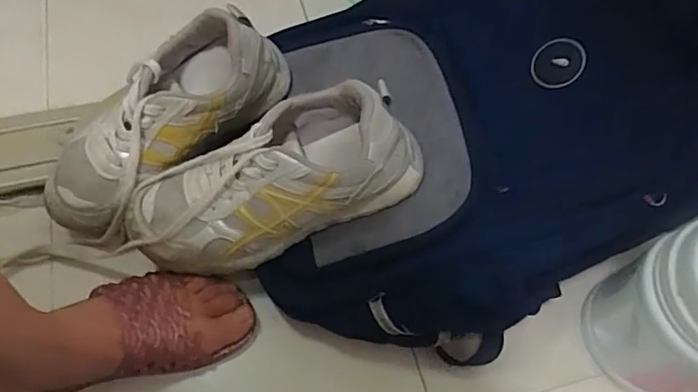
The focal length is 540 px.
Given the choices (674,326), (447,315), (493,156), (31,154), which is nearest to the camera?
(674,326)

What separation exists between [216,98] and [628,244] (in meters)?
0.36

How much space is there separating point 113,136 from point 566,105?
0.39 m

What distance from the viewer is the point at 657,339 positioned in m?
0.39

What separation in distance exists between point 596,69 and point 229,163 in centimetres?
31.5

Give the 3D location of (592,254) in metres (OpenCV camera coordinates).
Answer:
(0.190, 0.045, 0.421)

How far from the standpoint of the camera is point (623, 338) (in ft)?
1.43

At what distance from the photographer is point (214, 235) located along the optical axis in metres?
0.44

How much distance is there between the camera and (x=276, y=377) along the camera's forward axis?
467 millimetres

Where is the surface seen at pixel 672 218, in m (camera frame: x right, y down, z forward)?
(0.241, 0.017, 0.403)

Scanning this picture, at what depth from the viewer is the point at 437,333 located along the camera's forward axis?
43.1 cm

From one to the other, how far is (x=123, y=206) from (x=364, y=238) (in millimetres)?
211

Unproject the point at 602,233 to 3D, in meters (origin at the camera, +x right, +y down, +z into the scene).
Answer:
(0.192, 0.029, 0.411)

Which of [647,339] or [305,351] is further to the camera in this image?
[305,351]

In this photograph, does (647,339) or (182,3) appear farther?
(182,3)

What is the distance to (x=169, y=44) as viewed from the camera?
48.3 cm

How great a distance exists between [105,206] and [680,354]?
1.532ft

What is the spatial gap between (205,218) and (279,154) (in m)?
0.09

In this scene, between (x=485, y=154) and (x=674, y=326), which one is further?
(x=485, y=154)

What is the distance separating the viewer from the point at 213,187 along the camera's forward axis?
43.6cm

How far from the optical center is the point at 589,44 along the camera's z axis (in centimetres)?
45.6

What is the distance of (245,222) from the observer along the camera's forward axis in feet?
1.42

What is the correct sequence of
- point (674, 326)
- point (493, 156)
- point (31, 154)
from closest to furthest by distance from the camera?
point (674, 326) < point (493, 156) < point (31, 154)
